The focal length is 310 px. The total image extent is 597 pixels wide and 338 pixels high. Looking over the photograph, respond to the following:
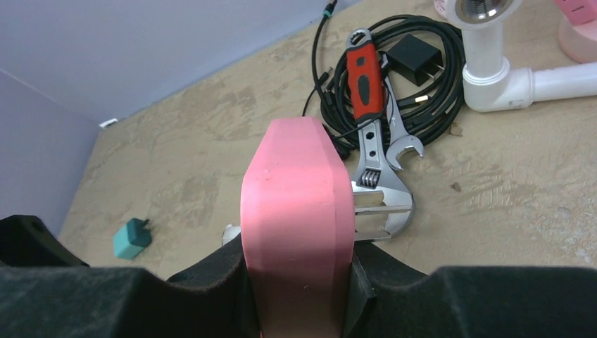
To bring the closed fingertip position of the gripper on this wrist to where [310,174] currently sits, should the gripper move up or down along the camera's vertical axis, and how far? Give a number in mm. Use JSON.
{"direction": "up", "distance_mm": 26}

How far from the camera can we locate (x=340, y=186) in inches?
3.24

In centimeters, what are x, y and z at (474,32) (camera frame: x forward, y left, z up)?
(20.7, -11.6, 9.6)

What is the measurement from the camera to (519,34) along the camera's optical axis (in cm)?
30.0

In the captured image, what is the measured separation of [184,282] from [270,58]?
1.533 ft

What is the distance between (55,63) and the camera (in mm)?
576

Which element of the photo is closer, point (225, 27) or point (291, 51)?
point (291, 51)

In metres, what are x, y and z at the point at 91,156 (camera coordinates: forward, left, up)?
(0.657, 0.460, 0.036)

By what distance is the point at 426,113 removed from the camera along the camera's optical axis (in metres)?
0.298

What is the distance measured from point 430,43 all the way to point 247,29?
32.0 cm

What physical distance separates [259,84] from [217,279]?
0.433m

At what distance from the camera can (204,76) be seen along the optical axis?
0.597 metres

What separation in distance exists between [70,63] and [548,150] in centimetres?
75.0

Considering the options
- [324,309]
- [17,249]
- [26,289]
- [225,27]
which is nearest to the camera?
[26,289]

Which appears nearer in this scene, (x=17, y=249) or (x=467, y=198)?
(x=17, y=249)

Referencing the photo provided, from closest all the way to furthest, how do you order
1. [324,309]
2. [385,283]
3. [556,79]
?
1. [385,283]
2. [324,309]
3. [556,79]

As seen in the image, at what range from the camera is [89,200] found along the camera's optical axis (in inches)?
22.59

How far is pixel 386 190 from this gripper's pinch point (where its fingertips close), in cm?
15.1

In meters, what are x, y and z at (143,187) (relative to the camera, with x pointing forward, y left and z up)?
(0.502, 0.265, -0.024)

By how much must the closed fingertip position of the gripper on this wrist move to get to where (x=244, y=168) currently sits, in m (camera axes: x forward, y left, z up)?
(0.257, 0.077, 0.032)

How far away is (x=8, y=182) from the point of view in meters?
0.547

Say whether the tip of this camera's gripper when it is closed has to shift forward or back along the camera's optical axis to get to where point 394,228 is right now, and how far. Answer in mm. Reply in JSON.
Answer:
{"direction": "forward", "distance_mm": 117}

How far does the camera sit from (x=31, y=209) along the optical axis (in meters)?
0.564

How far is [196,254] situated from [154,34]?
396 millimetres

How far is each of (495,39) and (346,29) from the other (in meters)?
0.255

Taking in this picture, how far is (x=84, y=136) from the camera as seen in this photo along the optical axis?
0.689 m

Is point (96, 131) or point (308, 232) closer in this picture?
point (308, 232)
